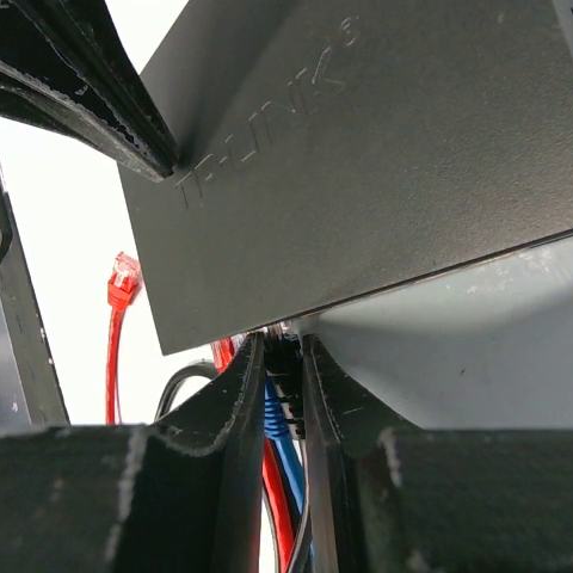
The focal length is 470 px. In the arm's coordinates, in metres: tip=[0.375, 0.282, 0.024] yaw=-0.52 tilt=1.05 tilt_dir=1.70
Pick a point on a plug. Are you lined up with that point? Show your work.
Plug: at (275, 416)
Going straight down, the gripper lands at: (289, 341)
Gap right in the picture ≈ -0.005 m
Gap up in the picture ≈ -0.026 m
Picture right, in the arm's axes = (cos(yaw), sin(yaw)) = (cos(-0.52), sin(-0.52)) = (0.868, -0.497)
Picture up, in the arm's axes = (-sin(yaw), cos(yaw)) = (0.497, 0.868)
Move = gap right × picture right + gap up × picture up = -0.005 × (0.868, -0.497) + (-0.026) × (0.497, 0.868) = (-0.017, -0.020) m
Goal = tip + move = (0.375, 0.282) + (-0.017, -0.020) = (0.358, 0.262) m
Length of the move = √((-0.017)² + (-0.020)²) = 0.026 m
Lined up (within 0.02 m)? 0.026 ≥ 0.02, so no
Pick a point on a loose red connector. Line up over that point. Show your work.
Loose red connector: at (119, 285)
Going straight down, the gripper lands at: (289, 341)
Gap right in the picture ≈ -0.133 m
Gap up in the picture ≈ 0.007 m
Picture right, in the arm's axes = (cos(yaw), sin(yaw)) = (cos(-0.52), sin(-0.52)) = (0.868, -0.497)
Picture up, in the arm's axes = (-sin(yaw), cos(yaw)) = (0.497, 0.868)
Move = gap right × picture right + gap up × picture up = -0.133 × (0.868, -0.497) + 0.007 × (0.497, 0.868) = (-0.112, 0.072) m
Goal = tip + move = (0.375, 0.282) + (-0.112, 0.072) = (0.263, 0.354) m
Length of the move = √((-0.112)² + 0.072²) = 0.133 m
Lined up already (within 0.02 m)? 0.133 ≥ 0.02, so no
